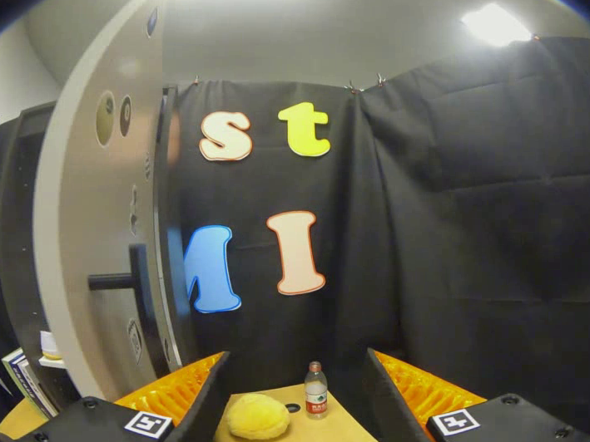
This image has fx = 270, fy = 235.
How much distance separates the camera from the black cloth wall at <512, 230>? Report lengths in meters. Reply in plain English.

The depth is 0.511 metres.

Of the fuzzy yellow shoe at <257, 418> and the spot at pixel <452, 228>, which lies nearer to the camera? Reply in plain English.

The fuzzy yellow shoe at <257, 418> is closest.

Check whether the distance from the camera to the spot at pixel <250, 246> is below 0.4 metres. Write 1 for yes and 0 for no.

0

